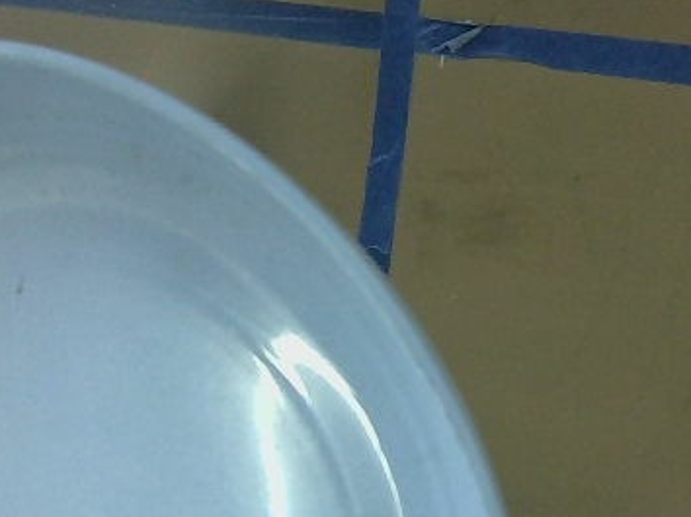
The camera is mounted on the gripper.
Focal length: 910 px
Operator: Seen from the camera, which is farther off, pixel [375, 20] or pixel [309, 463]? Tell me briefly.
Robot: Between pixel [375, 20] and pixel [309, 463], the object deeper in the scene is pixel [375, 20].
Operator: distance camera pixel [241, 447]
Tell me briefly.
Robot: The z-distance from the camera to pixel [241, 447] is 0.182 m.
Operator: Give the 3D distance separating pixel [485, 315] and pixel [488, 461]. Tell me briefly.
Robot: As the crow flies, pixel [485, 315] to pixel [488, 461] is 0.043 m.
Operator: Depth ordering question: pixel [567, 80] in front of pixel [30, 342] relative to the camera? Answer yes or no.
Robot: No.
